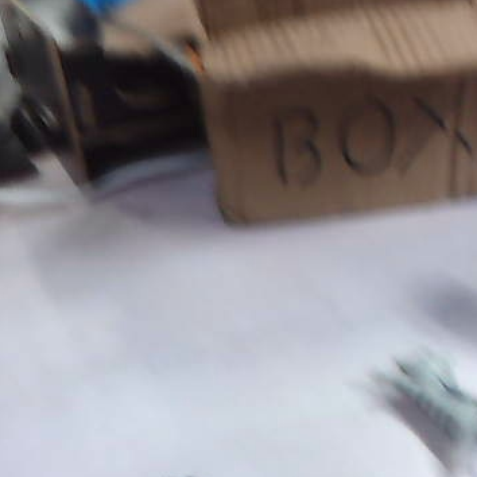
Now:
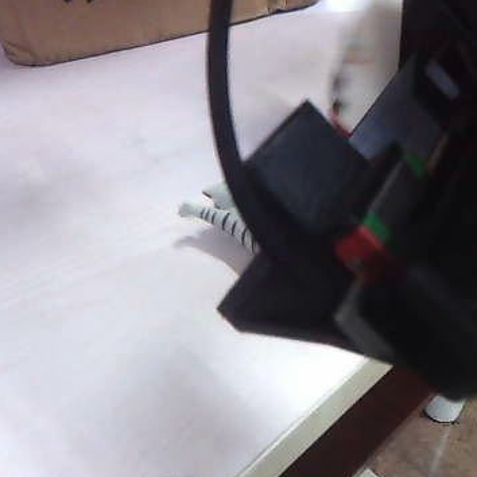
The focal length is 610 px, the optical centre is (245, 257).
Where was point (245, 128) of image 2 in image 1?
[430, 304]
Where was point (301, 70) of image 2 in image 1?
out of view
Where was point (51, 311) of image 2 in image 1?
[259, 448]
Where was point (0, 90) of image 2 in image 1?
[215, 245]
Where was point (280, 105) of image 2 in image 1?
[460, 288]
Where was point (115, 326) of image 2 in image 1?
[314, 472]
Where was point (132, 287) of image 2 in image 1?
[329, 438]
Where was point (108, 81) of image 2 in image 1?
[305, 247]
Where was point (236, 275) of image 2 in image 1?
[426, 448]
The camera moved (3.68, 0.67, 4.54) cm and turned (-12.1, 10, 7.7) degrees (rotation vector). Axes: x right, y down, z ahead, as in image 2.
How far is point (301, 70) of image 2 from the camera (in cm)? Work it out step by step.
Same point in image 1: out of view, so can't triangulate
Estimated depth ≈ 31.4 cm
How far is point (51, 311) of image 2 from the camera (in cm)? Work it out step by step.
Same point in image 1: (259, 448)
Lens distortion: small
Corrected for the turn = (259, 448) rotated by (12.1, -10, -7.7) degrees = (170, 318)
Disparity in x = 170 - 51 = 119 px
Pixels from centre = 170 - 245 = -75 px
Depth = (focal length * move right - pixels from centre * move ahead) / disparity = (610 * 3.68 - (-75) * 4.54) / 119 = (2244.8 - (-340.5)) / 119 = 2585.3 / 119 = 21.7 cm
